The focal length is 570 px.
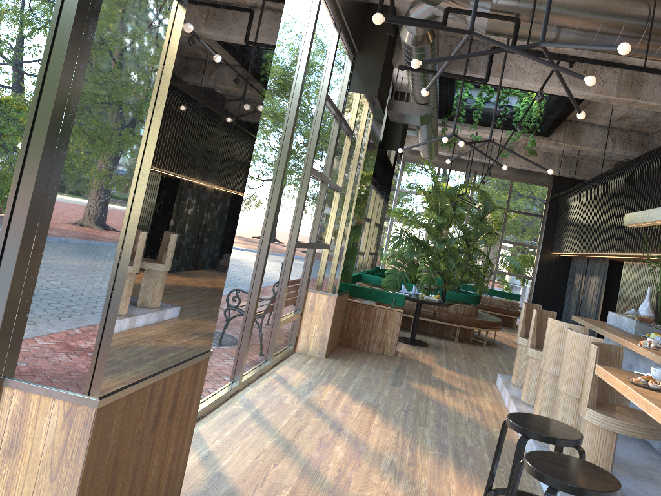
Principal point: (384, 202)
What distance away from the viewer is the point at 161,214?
7.39 feet

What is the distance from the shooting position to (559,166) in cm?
1413

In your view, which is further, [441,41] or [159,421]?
[441,41]

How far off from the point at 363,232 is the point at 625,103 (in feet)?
17.4

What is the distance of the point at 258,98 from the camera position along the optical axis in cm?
307

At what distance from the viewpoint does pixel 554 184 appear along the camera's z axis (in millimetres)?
14744

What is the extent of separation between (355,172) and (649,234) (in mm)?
4309

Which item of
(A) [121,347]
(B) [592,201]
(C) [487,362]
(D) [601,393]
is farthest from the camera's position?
(B) [592,201]

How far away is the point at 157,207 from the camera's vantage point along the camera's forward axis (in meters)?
2.21

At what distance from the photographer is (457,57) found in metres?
3.51

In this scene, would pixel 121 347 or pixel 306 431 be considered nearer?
pixel 121 347

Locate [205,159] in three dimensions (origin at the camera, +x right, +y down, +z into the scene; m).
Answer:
(-0.80, -0.19, 2.56)

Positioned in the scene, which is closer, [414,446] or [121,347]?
[121,347]

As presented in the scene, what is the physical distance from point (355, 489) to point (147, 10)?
2923mm

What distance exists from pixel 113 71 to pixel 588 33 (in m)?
3.99

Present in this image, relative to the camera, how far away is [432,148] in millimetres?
11630

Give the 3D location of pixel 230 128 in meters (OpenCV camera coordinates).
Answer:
(-0.75, -0.36, 2.77)

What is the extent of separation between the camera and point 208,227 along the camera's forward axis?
273cm

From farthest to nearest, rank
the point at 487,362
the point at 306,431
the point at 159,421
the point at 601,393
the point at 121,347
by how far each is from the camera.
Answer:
the point at 487,362 → the point at 306,431 → the point at 601,393 → the point at 159,421 → the point at 121,347

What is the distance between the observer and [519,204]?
15.0 meters

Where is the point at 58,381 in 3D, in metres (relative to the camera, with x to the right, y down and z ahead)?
(-1.18, 0.65, 2.07)

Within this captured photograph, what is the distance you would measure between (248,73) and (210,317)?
127 centimetres

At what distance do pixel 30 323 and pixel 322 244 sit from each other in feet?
16.3
